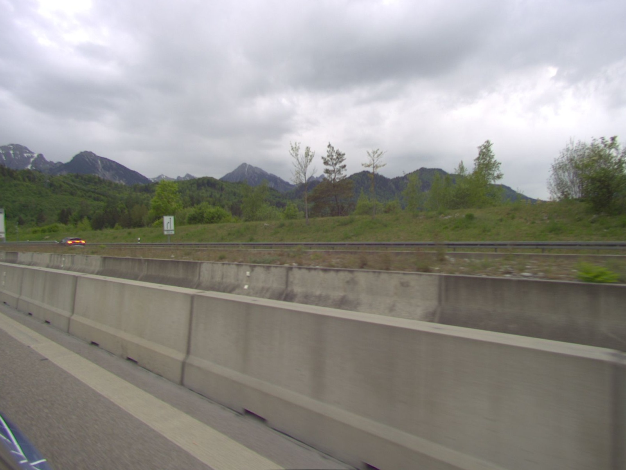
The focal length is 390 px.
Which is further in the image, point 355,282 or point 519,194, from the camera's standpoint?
point 519,194

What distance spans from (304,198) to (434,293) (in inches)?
1525

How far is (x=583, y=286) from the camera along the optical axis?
4925mm

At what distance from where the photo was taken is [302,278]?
8172 mm

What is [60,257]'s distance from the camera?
1908 centimetres

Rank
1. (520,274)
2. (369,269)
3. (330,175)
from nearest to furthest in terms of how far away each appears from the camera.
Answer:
(520,274)
(369,269)
(330,175)

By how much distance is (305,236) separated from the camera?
34468mm

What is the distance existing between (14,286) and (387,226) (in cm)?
2535

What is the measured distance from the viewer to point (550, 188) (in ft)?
98.4

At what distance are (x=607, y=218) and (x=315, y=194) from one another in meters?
26.6

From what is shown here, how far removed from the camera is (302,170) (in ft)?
123

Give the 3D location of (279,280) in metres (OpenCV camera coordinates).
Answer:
(-0.75, 0.97, 8.65)

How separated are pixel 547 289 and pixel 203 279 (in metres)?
8.20

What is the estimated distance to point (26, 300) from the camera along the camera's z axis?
8.05 m

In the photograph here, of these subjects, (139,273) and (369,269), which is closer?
(369,269)

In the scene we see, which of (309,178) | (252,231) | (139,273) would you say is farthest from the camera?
(252,231)

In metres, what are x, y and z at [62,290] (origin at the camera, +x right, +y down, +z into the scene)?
(-4.25, 0.91, 6.67)

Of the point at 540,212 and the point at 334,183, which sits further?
the point at 334,183

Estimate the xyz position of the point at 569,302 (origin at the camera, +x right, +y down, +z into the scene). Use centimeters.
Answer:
(332, 84, 503)

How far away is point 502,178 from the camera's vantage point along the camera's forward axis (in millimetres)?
34421

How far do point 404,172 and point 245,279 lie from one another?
33690 mm

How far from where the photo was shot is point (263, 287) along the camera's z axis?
8904 millimetres

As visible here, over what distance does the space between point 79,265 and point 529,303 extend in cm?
1784
